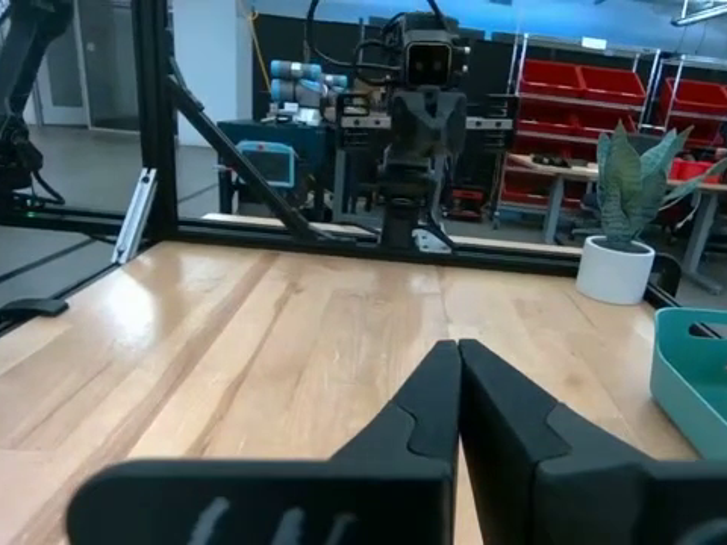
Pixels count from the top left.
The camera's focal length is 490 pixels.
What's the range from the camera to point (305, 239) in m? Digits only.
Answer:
0.76
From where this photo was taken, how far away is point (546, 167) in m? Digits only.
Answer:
3.02
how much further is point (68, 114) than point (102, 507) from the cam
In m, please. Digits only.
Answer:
5.37
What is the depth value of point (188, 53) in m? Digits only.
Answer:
5.40
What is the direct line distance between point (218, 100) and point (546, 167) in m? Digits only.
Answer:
3.81
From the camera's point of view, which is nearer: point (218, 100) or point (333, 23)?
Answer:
point (333, 23)
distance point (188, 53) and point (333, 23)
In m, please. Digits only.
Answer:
1.88
